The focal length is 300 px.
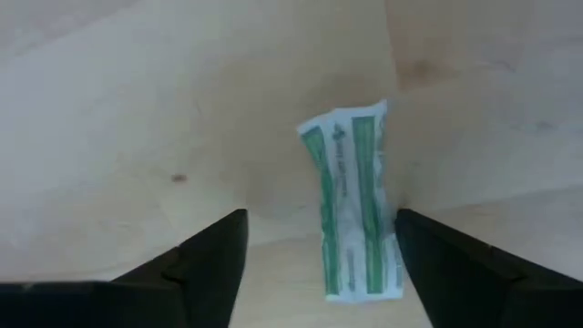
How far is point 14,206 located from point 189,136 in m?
0.10

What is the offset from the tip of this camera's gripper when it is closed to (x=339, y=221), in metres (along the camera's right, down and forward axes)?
(0.007, 0.002, 0.004)

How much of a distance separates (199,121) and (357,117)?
5.3 centimetres

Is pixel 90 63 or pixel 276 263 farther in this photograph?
pixel 276 263

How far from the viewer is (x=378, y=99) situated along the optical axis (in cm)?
9.0

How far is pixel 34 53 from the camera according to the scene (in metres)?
0.09

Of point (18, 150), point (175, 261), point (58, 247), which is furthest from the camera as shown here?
point (58, 247)

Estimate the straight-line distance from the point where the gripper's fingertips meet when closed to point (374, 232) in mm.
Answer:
22

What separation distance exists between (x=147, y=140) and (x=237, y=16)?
0.179 ft

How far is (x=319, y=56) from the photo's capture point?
8.6cm

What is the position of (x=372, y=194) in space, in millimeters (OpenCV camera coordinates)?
(28, 10, 104)

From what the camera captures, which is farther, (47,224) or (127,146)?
(47,224)

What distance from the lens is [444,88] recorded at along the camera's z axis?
8.6 centimetres

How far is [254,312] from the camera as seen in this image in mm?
147

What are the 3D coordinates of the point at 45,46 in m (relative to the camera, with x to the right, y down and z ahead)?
(-0.079, -0.038, 0.093)

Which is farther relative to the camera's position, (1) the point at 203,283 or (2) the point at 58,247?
(2) the point at 58,247

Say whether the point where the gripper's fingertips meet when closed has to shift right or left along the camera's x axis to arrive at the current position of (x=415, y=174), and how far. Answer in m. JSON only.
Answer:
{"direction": "right", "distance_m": 0.031}

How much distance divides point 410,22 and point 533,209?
8.0 cm

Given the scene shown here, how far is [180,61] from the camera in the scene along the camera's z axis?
3.56 inches

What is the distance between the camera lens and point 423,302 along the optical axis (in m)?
0.09

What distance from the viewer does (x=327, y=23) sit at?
8.1 centimetres

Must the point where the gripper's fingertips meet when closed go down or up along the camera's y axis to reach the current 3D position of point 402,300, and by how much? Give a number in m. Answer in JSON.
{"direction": "down", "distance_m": 0.041}

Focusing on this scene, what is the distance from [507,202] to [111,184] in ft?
0.49

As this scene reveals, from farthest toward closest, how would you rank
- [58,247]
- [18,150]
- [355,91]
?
[58,247] → [18,150] → [355,91]

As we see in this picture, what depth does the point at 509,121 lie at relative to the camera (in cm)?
8.7

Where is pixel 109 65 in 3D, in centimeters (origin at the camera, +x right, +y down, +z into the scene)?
(-5.8, -3.2, 9.3)
